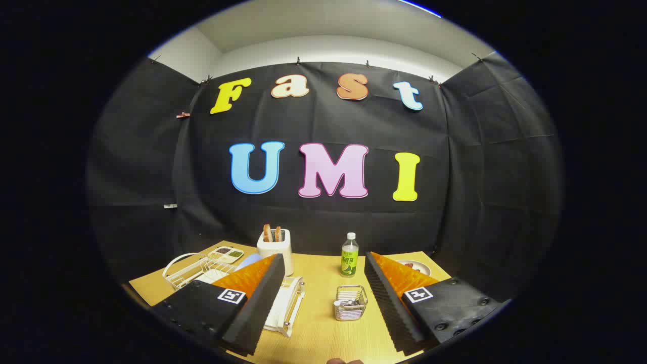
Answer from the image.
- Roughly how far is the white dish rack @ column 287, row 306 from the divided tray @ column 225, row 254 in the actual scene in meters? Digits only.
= 0.478
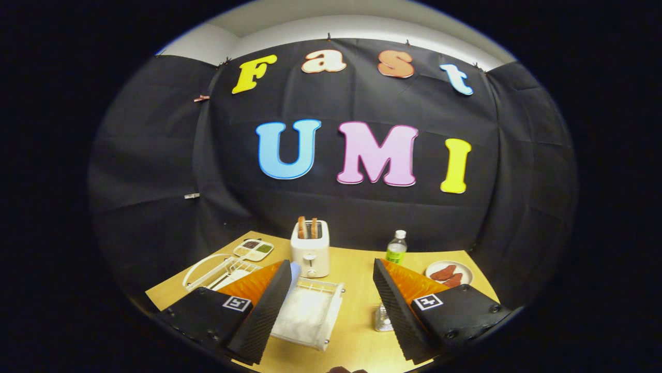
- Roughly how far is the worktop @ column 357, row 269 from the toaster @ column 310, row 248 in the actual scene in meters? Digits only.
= 0.233
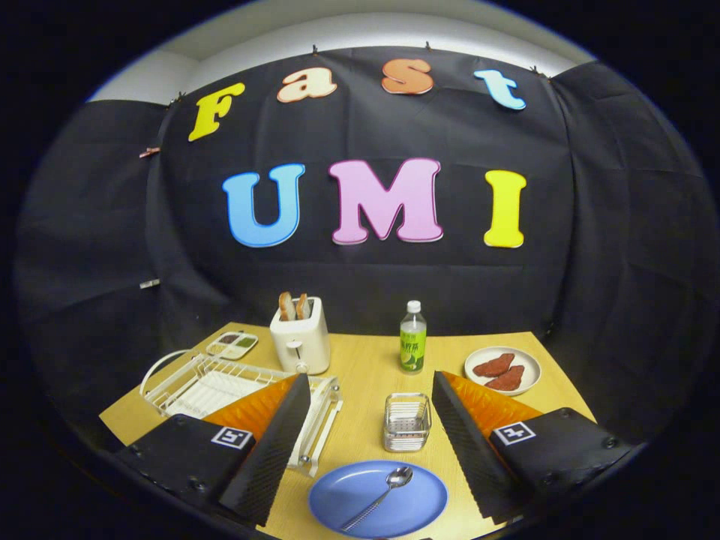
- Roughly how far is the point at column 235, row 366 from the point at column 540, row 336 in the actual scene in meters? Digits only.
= 1.102
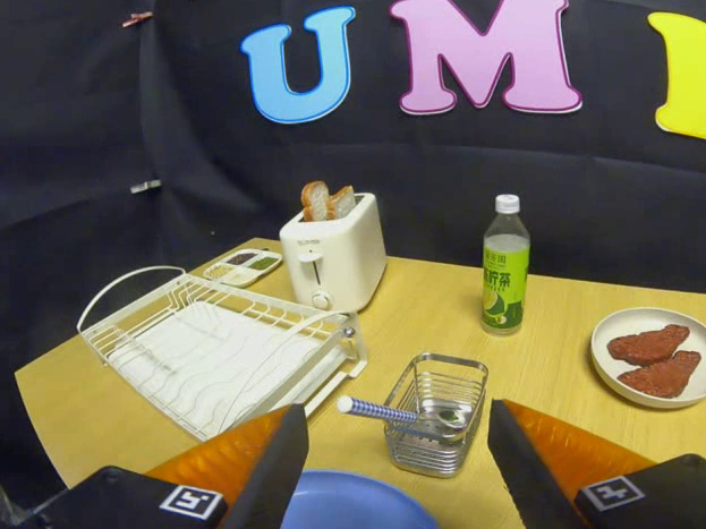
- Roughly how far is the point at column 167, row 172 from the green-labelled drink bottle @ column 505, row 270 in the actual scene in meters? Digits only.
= 1.084
